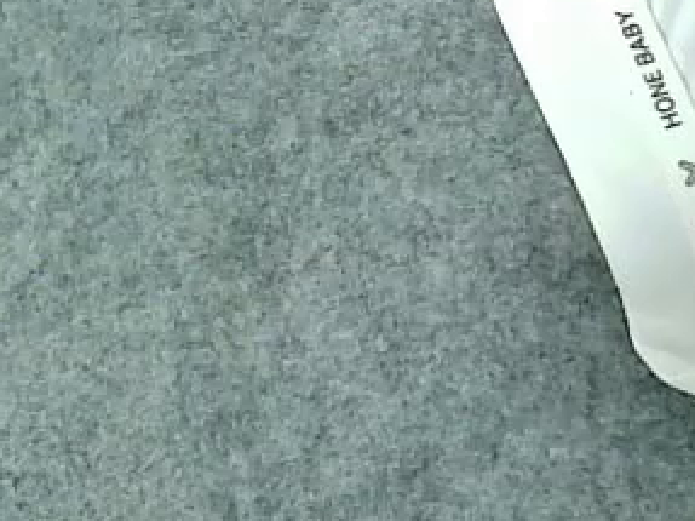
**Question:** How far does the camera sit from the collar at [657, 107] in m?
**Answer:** 0.225 meters.

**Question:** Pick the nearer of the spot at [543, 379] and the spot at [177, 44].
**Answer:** The spot at [543, 379].

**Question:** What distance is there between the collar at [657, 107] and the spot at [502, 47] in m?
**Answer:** 0.036 meters.

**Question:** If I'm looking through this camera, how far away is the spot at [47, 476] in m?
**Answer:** 0.252 meters.

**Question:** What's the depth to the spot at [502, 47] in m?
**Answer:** 0.239 meters.

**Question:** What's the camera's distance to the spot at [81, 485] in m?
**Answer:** 0.249 meters.

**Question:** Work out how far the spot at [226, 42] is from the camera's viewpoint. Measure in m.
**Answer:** 0.260 meters.

